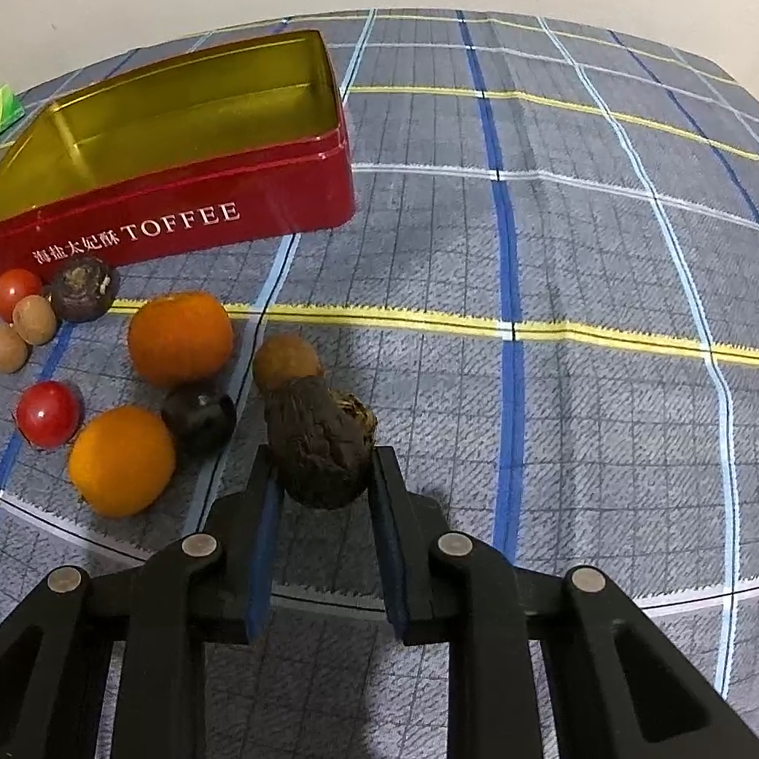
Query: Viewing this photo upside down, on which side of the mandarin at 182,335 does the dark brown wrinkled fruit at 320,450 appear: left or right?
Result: left
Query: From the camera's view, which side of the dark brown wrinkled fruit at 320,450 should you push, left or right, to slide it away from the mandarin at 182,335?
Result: left
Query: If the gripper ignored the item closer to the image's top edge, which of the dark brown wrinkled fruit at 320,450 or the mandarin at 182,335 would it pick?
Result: the dark brown wrinkled fruit
